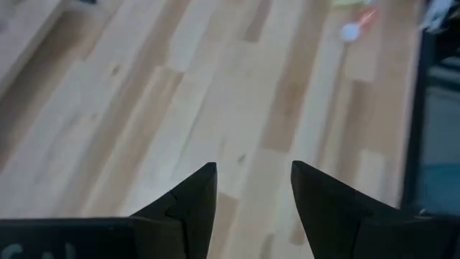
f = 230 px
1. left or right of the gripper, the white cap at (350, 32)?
Right
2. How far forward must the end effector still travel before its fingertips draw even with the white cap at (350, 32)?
About 298 millimetres
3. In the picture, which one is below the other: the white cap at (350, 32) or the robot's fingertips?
The robot's fingertips
